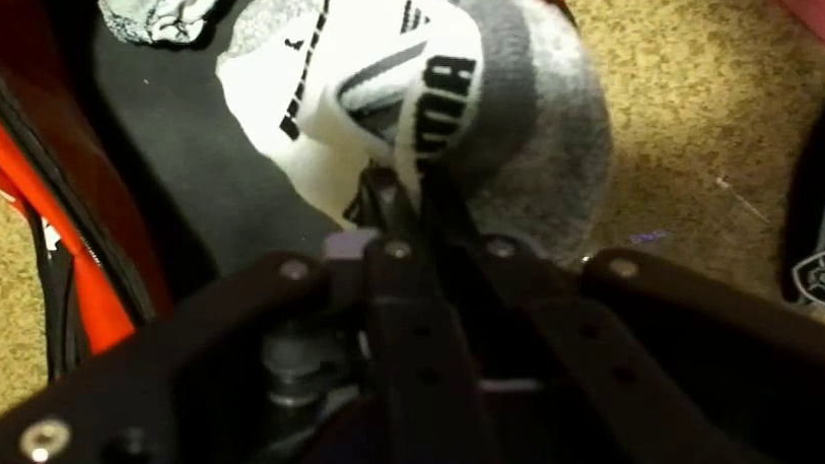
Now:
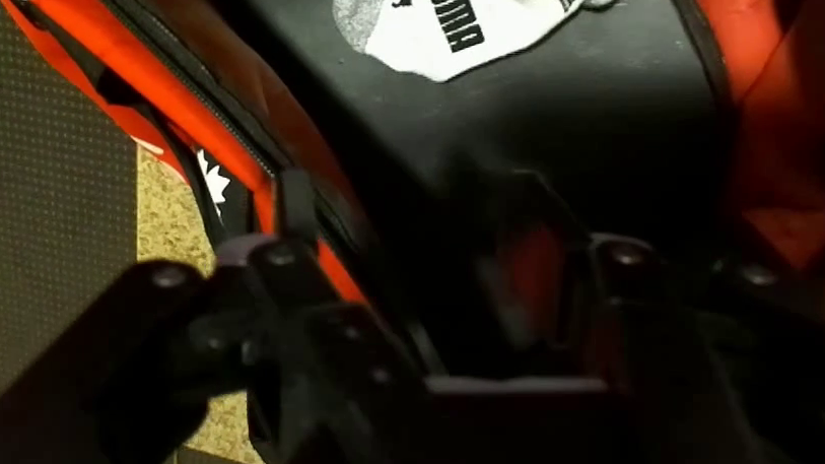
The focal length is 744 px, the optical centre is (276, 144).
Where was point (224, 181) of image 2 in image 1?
[56, 238]
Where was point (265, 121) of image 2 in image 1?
[91, 209]
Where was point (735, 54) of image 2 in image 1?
hidden
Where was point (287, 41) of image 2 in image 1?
[126, 130]
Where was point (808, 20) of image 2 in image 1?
hidden
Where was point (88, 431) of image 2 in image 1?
on the gripper
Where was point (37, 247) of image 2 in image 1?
out of view
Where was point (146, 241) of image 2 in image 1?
out of view
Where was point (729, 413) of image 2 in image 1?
on the gripper
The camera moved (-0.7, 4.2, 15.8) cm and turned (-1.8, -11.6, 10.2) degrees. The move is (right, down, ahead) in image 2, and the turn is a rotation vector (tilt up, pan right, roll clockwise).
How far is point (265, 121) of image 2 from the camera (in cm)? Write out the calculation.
Match in image 1: (91, 209)
Lens distortion: small
Without the rotation = (91, 209) rotated by (1.8, 11.6, -10.2) degrees = (257, 202)
Parallax in y = 202 - 121 = 81 px
Pixels from centre = 202 - 144 = 58 px
Depth = (focal length * move down - pixels from centre * move ahead) / parallax = (744 * 4.2 - 58 * 15.8) / 81 = (3124.8 - 916.4) / 81 = 2208.4 / 81 = 27.3 cm
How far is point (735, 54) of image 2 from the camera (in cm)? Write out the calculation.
Match in image 1: hidden, so can't triangulate
Depth: about 36.6 cm
